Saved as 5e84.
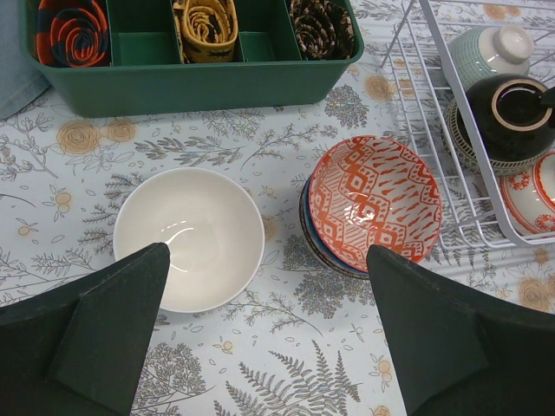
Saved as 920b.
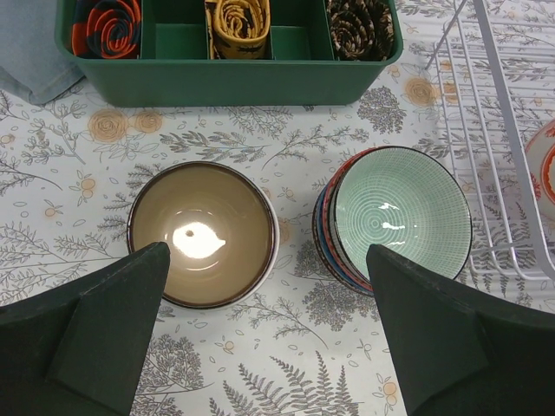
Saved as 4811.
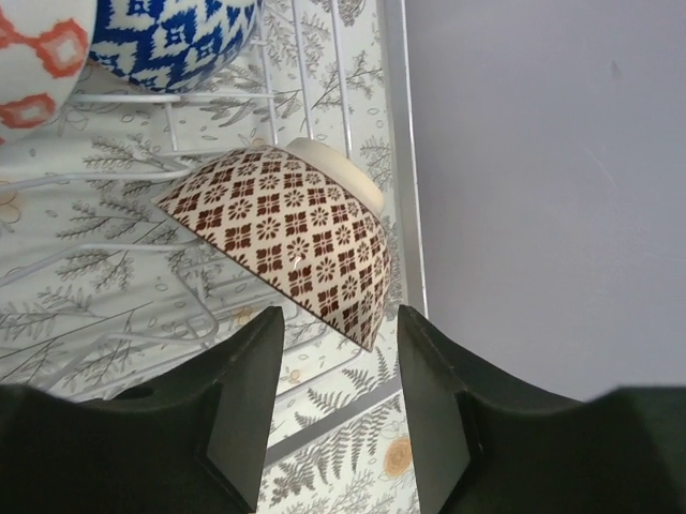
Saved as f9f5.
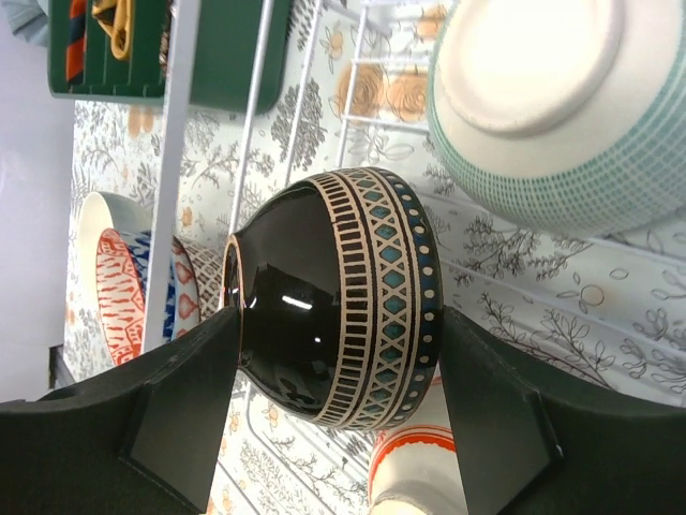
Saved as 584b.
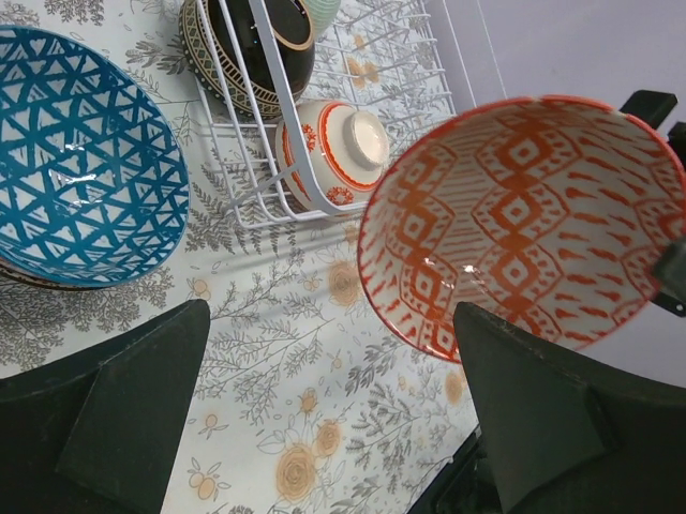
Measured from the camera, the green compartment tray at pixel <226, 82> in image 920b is 32.1 cm away.
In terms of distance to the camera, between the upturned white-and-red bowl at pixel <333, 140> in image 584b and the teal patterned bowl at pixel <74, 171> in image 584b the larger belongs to the upturned white-and-red bowl.
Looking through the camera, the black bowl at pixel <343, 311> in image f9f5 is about 12.8 cm away.
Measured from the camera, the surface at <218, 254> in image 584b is 31.9 cm away.
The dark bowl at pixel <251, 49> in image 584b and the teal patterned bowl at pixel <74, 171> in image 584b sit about 14.8 cm from each other.
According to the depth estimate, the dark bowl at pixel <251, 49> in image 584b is 29.7 cm from the camera.
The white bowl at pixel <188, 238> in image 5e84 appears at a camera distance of 32.1 cm.
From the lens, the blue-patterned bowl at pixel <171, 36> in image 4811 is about 15.0 cm away.
